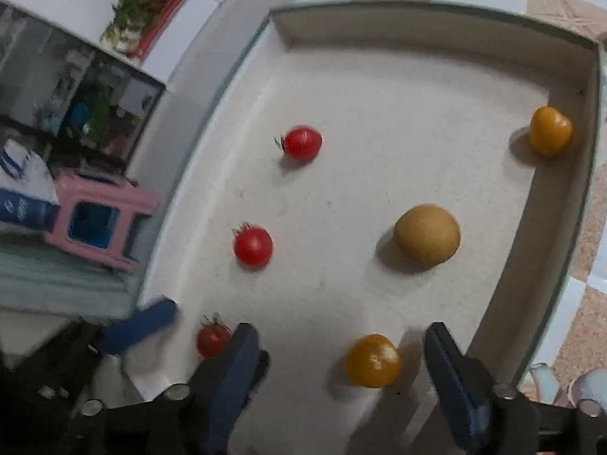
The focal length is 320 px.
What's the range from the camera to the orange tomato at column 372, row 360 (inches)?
The depth is 4.8 in.
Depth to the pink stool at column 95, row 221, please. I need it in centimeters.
It's 110.7 cm away.
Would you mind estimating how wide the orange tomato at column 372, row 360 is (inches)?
Somewhere near 0.9 in.
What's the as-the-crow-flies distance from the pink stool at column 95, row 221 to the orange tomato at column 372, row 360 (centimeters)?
My estimate is 149.6 cm.
